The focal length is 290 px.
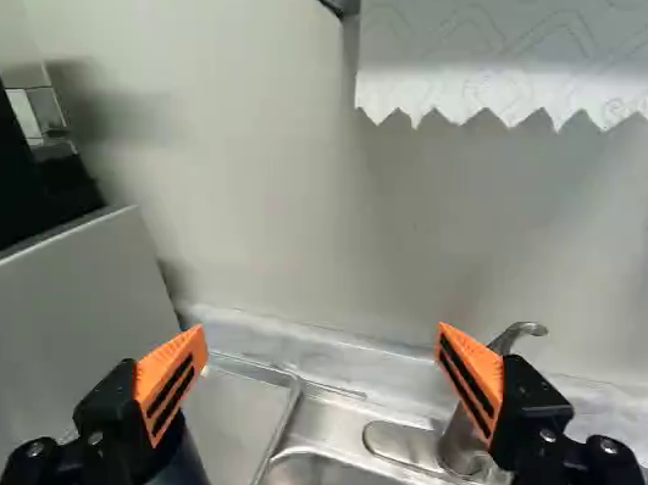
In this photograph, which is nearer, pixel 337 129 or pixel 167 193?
pixel 337 129

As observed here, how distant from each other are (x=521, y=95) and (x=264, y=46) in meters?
0.30

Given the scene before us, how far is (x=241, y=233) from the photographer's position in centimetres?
46.6

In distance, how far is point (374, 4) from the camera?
0.15 meters

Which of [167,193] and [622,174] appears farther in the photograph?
[167,193]

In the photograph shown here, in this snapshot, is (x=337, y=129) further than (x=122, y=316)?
No

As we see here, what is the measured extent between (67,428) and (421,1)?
0.54 metres

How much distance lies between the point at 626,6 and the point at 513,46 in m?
0.05

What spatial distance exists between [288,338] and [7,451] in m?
0.36

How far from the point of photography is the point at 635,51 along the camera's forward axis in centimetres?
13.7

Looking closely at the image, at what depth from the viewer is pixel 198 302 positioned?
1.859 feet

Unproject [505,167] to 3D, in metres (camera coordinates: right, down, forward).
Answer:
(0.195, -0.080, 0.325)

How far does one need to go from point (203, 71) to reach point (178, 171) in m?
0.15

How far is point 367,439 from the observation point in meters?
0.41

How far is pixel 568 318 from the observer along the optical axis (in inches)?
14.69

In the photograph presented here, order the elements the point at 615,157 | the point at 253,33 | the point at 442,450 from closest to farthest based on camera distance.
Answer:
the point at 615,157
the point at 253,33
the point at 442,450

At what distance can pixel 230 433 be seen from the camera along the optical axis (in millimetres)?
428

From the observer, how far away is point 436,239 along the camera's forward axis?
0.38 m

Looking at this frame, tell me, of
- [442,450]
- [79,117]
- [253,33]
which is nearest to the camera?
[253,33]

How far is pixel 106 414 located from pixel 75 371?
35.6cm

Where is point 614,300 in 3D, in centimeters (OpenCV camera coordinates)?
(35.0, 7.0, 34.8)

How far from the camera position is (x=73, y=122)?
0.47 meters

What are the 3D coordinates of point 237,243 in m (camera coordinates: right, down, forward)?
(-0.143, 0.002, 0.477)
